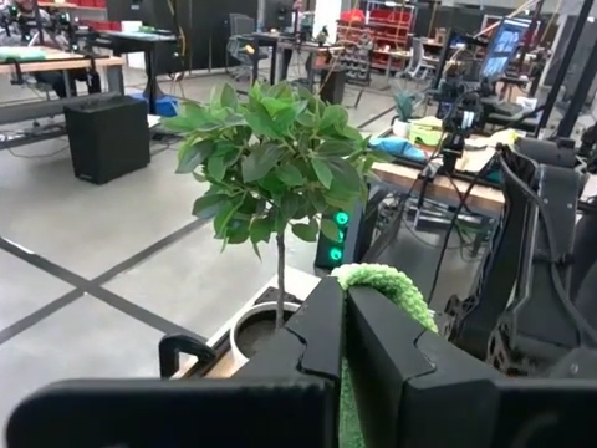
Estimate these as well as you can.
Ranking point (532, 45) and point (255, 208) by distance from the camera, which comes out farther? My answer is point (532, 45).
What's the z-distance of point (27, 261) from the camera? The camera is 2.25 m from point (27, 261).
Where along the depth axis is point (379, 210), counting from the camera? Roughly 2.41 m.
